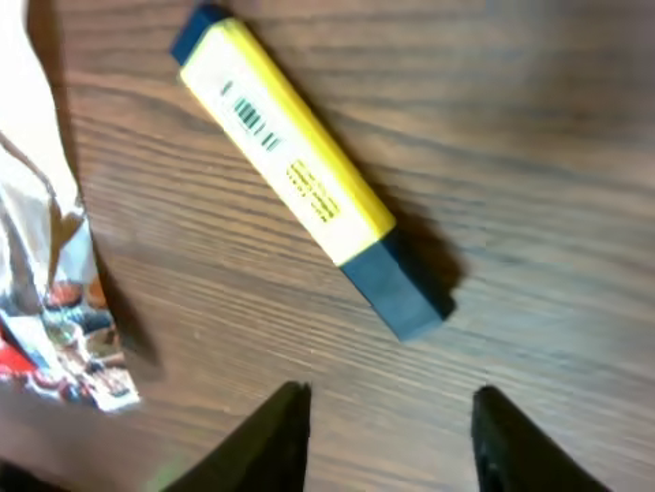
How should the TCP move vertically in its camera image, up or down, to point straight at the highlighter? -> up
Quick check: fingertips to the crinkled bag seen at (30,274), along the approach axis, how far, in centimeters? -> 9.4 centimetres
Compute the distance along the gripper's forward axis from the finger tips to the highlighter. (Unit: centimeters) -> 5.8 centimetres
